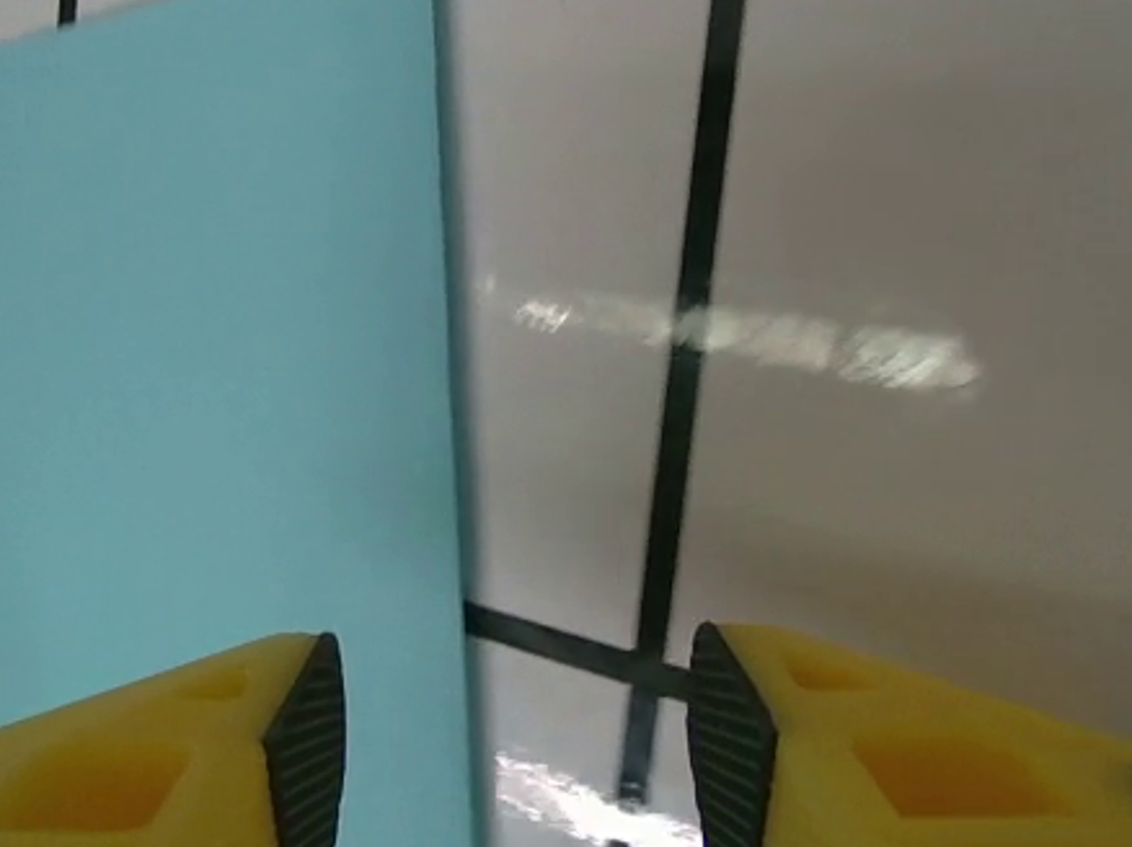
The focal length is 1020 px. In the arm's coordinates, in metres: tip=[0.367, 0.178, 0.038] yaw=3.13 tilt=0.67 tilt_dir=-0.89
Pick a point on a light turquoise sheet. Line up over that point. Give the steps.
Light turquoise sheet: pixel (195, 202)
Where the gripper would land: (612, 617)
Gap right in the picture ≈ -0.059 m
Gap up in the picture ≈ 0.050 m
Picture right, in the arm's axes = (cos(yaw), sin(yaw)) = (cos(3.13), sin(3.13)) = (-1.000, 0.012)
Picture up, in the arm's axes = (-sin(yaw), cos(yaw)) = (-0.012, -1.000)
Move = gap right × picture right + gap up × picture up = -0.059 × (-1.000, 0.012) + 0.050 × (-0.012, -1.000) = (0.058, -0.051) m
Goal = tip + move = (0.367, 0.178) + (0.058, -0.051) = (0.425, 0.127) m
Distance to move = √(0.058² + (-0.051)²) = 0.077 m
Lined up before the move (within 0.02 m)? 0.077 ≥ 0.02, so no
